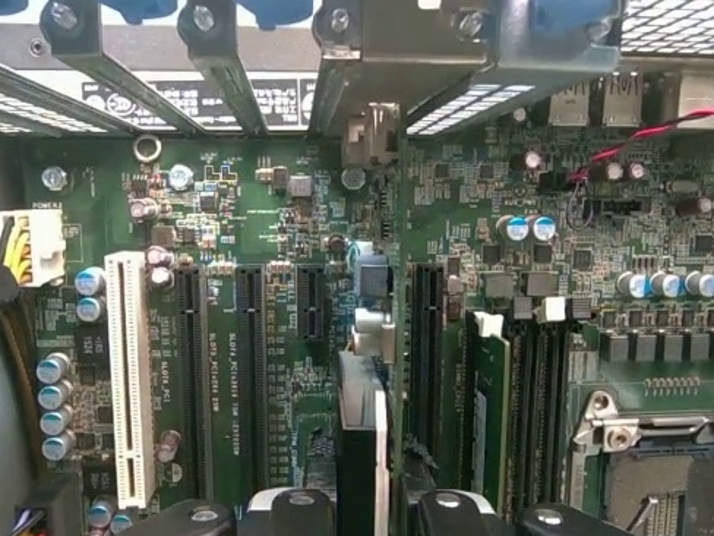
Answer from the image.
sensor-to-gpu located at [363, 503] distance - 134 millimeters
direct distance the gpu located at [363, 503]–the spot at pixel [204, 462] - 89 millimeters
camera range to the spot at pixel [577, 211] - 208 millimeters
